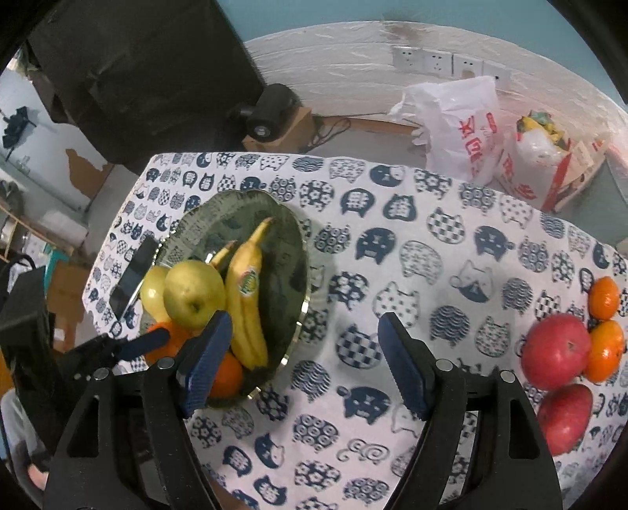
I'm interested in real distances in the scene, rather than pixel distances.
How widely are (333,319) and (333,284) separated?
0.112 feet

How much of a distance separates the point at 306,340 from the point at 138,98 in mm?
687

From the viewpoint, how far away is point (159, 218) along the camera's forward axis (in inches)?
15.54

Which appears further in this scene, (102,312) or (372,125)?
(372,125)

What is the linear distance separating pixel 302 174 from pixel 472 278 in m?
0.218

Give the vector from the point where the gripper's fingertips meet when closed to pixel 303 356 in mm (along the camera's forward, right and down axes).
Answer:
(75, -1, 56)

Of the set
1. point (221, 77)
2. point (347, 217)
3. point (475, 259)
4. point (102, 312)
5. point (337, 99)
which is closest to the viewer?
point (475, 259)

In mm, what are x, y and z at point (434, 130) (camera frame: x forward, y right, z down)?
(480, 323, -304)

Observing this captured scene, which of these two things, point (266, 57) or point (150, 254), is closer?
point (150, 254)

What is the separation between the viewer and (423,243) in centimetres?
20.0

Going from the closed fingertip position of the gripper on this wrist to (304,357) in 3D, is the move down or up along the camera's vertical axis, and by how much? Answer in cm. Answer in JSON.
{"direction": "down", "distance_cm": 5.6}

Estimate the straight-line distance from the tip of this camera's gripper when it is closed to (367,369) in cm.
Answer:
8.9

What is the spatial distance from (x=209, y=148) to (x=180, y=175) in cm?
37.7

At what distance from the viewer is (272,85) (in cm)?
72.7

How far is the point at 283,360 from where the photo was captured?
174 millimetres

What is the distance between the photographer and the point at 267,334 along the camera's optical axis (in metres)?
0.234

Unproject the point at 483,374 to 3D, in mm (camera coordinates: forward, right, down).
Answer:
(152, 160, 107)

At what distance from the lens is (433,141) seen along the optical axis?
1.654 ft

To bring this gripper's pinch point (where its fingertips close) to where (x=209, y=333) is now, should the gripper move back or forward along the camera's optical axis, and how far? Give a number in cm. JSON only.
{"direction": "back", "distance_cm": 3.7}

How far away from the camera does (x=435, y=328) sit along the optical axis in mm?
177

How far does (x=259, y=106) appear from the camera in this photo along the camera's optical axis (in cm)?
69.2

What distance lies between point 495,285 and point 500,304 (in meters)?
0.019

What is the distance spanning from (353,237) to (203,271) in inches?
5.64

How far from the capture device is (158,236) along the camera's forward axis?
38.0 cm

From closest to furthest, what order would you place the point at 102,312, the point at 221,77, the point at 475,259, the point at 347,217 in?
the point at 475,259
the point at 347,217
the point at 102,312
the point at 221,77

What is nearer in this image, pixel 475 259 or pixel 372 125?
pixel 475 259

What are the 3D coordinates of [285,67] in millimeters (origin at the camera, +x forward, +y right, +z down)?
(653, -64, -644)
